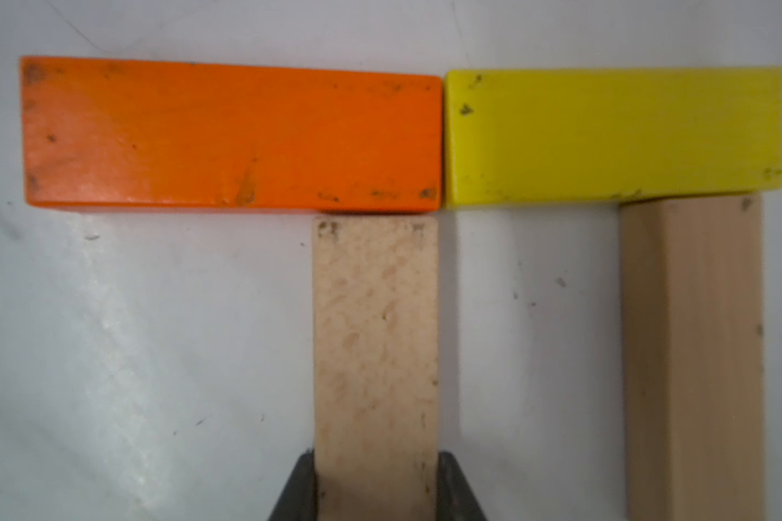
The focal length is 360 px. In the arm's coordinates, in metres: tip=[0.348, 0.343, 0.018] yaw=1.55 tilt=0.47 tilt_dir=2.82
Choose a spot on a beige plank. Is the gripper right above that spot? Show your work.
Beige plank: pixel (374, 342)
Where the gripper would land: (375, 479)
Offset right in the image ≈ -0.003 m
Offset up in the image ≈ 0.036 m
Image right, in the arm's axes = (cos(yaw), sin(yaw)) = (cos(1.55), sin(1.55)) = (0.021, 1.000)
Image up, in the arm's axes = (-sin(yaw), cos(yaw)) = (-1.000, 0.021)
Move = offset right × image right + offset up × image up = -0.003 × (0.021, 1.000) + 0.036 × (-1.000, 0.021) = (-0.036, -0.002) m
Goal = tip + move = (0.348, 0.343) + (-0.036, -0.002) = (0.312, 0.341) m
Length of the move = √((-0.036)² + (-0.002)²) = 0.036 m
Lined up (within 0.02 m)? 0.036 ≥ 0.02, so no
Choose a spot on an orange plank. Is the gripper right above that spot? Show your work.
Orange plank: pixel (231, 134)
Where the gripper would land: (375, 479)
Offset right in the image ≈ -0.034 m
Offset up in the image ≈ 0.078 m
Image right, in the arm's axes = (cos(yaw), sin(yaw)) = (cos(1.55), sin(1.55)) = (0.021, 1.000)
Image up, in the arm's axes = (-sin(yaw), cos(yaw)) = (-1.000, 0.021)
Move = offset right × image right + offset up × image up = -0.034 × (0.021, 1.000) + 0.078 × (-1.000, 0.021) = (-0.079, -0.032) m
Goal = tip + move = (0.348, 0.343) + (-0.079, -0.032) = (0.269, 0.311) m
Length of the move = √((-0.079)² + (-0.032)²) = 0.085 m
Lined up (within 0.02 m)? 0.085 ≥ 0.02, so no
